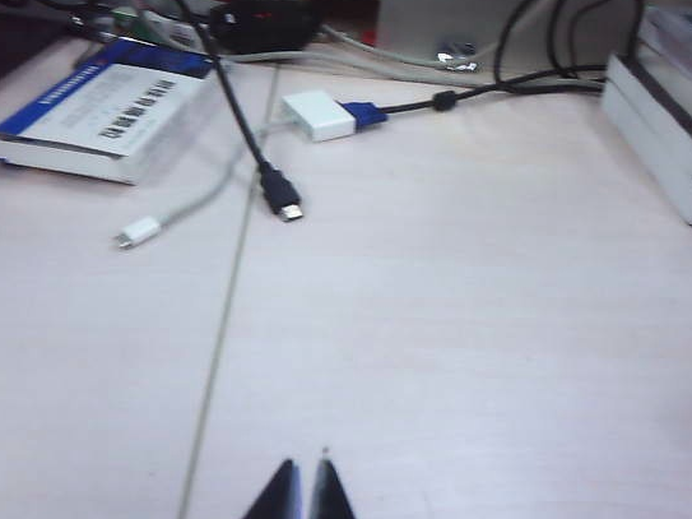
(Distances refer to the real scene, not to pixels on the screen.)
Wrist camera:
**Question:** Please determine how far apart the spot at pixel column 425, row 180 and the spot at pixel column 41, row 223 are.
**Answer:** 25.9 cm

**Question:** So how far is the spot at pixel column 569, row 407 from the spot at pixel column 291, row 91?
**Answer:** 37.1 cm

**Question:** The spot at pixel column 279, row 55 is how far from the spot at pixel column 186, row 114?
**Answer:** 15.6 cm

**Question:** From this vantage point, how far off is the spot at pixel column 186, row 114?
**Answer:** 44.6 cm

